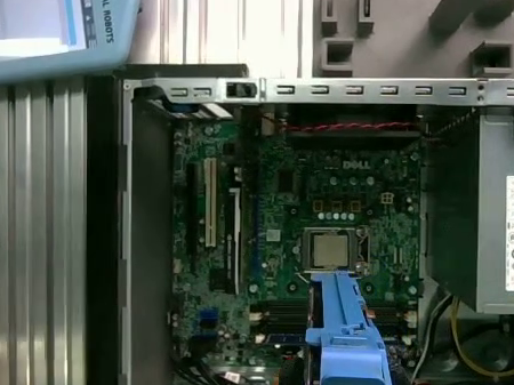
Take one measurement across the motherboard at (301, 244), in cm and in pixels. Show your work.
True size ≈ 24.2 cm
Opposite edges: (174, 243), (420, 245)
Size in the image = sqrt((420 - 174)^2 + (245 - 243)^2) = 246 px
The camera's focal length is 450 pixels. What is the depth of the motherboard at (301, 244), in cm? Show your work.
Depth = focal length * true size / size in the image = 450 * 24.2 / 246 = 44.3 cm
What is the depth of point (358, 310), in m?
0.18
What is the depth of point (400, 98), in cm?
28.8
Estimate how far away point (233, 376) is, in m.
0.41
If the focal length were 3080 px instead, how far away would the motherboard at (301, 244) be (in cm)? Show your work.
Depth = focal length * true size / size in the image = 3080 * 24.2 / 246 = 303.0 cm
